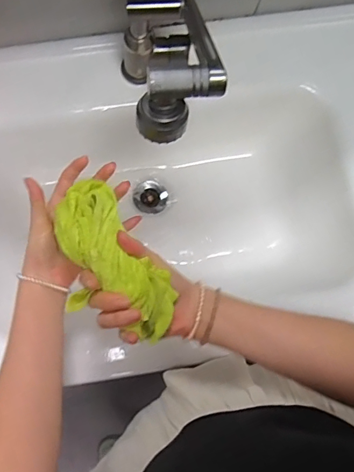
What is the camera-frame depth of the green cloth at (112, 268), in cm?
39.5
